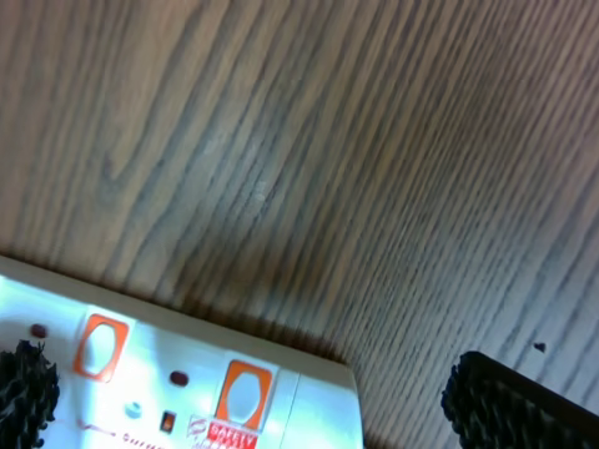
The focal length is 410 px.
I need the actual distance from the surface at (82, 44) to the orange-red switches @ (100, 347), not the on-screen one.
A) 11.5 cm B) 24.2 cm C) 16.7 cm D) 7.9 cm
A) 11.5 cm
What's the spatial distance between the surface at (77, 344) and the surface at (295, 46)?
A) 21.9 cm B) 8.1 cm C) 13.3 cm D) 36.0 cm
C) 13.3 cm
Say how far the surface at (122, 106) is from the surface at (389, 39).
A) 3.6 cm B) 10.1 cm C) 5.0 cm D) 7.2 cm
B) 10.1 cm
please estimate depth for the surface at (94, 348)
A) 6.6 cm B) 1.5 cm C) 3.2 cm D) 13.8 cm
D) 13.8 cm
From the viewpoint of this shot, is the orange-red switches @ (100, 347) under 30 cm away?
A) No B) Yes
B) Yes
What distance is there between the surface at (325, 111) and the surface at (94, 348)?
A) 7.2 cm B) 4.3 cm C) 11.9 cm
C) 11.9 cm
